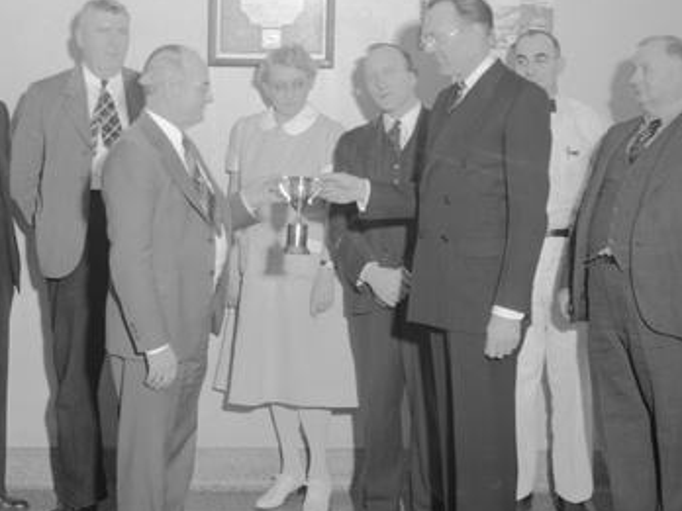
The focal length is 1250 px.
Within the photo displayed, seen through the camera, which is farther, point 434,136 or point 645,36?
point 645,36

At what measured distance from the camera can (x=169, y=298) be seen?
129 inches

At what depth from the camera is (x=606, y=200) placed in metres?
4.01

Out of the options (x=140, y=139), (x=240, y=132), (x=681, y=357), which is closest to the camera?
(x=140, y=139)

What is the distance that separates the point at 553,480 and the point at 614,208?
114cm

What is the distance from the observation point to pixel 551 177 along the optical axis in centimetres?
439

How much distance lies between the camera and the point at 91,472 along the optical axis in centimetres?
434

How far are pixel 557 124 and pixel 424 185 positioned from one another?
112 cm

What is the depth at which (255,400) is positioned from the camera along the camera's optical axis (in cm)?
452

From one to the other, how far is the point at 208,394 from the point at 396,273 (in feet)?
3.87

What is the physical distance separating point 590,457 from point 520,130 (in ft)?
6.52

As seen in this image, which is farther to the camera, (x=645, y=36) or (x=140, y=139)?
(x=645, y=36)

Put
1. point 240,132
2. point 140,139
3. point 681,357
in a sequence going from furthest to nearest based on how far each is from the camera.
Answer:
1. point 240,132
2. point 681,357
3. point 140,139

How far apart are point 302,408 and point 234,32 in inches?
57.2

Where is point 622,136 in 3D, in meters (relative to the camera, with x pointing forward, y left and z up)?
(4.04, -0.90, 0.38)

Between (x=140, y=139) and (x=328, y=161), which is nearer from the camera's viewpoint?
(x=140, y=139)

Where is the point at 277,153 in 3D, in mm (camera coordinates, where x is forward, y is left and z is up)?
(4409, 226, 361)

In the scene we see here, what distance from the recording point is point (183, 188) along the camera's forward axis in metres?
3.25

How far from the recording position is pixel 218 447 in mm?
4930

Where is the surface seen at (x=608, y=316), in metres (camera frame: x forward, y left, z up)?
(4.01, -0.84, -0.19)

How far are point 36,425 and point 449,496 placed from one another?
6.47 ft

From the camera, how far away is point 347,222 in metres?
4.22

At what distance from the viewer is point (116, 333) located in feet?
10.8
